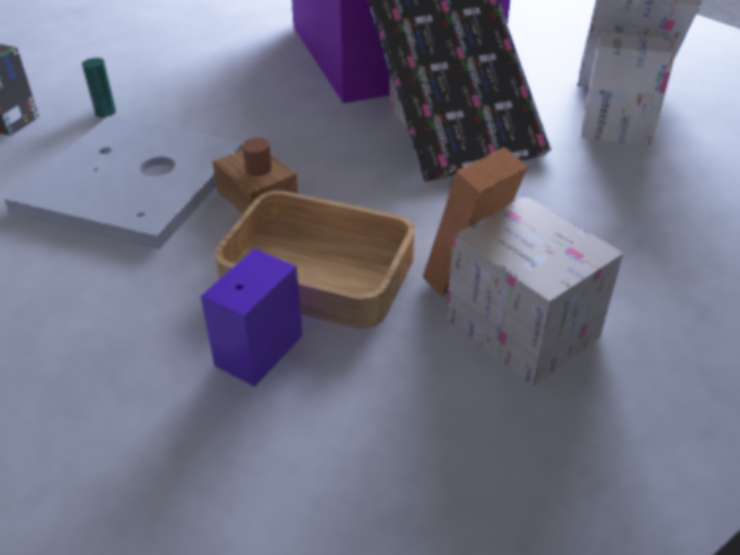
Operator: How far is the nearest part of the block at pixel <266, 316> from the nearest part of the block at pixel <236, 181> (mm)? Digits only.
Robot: 124
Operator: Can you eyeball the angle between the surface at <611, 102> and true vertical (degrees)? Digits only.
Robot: 0
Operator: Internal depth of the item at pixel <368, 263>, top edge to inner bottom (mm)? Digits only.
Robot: 27
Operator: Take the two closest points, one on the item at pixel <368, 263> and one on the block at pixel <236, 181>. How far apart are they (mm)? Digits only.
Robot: 5
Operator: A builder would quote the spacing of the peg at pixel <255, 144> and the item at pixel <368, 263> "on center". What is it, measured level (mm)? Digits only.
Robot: 120
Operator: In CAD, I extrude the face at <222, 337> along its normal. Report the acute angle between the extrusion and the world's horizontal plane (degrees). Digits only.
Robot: 0
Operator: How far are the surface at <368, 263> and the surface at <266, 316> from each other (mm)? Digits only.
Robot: 142
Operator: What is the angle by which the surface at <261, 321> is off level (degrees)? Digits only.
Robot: 90
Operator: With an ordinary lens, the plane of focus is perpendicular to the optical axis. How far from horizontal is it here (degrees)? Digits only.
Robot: 48
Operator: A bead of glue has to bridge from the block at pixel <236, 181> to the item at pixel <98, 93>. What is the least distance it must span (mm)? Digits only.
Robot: 213
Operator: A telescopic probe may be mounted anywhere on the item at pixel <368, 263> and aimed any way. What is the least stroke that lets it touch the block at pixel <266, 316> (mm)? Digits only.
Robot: 14
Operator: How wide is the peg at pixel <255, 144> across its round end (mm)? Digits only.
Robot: 25
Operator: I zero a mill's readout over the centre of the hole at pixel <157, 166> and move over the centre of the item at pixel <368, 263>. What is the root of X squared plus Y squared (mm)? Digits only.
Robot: 218
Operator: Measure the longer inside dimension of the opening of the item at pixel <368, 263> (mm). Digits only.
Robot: 138
